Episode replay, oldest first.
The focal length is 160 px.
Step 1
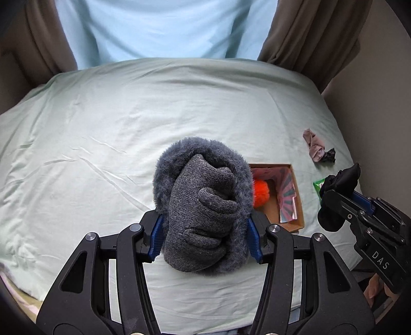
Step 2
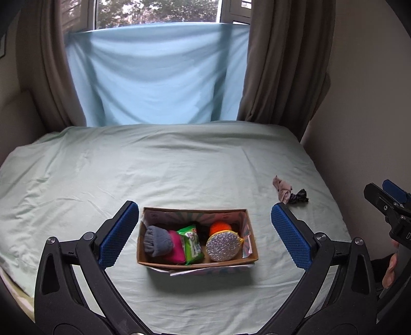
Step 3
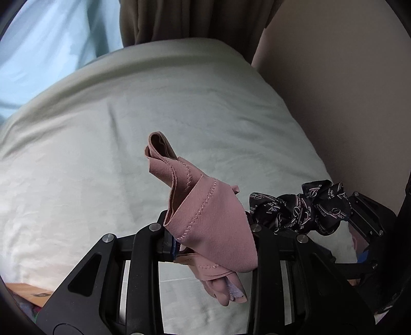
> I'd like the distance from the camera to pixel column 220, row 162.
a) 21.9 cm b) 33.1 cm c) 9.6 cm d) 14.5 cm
a
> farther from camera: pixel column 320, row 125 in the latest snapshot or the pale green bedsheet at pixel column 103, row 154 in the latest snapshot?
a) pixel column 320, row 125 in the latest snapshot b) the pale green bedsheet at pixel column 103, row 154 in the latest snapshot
a
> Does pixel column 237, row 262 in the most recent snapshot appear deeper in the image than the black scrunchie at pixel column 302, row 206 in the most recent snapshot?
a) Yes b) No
b
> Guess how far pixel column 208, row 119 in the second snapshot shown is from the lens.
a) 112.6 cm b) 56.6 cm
a
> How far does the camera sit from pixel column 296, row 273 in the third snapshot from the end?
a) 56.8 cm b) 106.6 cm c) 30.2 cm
c
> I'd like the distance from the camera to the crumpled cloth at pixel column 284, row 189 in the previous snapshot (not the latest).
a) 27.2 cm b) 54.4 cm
b
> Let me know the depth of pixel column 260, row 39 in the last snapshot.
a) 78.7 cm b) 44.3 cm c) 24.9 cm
b
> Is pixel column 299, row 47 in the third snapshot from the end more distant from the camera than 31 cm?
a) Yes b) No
a
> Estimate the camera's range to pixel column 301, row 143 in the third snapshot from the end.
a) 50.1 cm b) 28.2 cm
a
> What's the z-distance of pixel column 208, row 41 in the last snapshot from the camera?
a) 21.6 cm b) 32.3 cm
b
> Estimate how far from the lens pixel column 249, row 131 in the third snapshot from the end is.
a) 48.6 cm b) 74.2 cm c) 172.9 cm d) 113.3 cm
a
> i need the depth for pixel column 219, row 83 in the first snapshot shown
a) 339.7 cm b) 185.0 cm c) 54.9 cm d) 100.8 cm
c
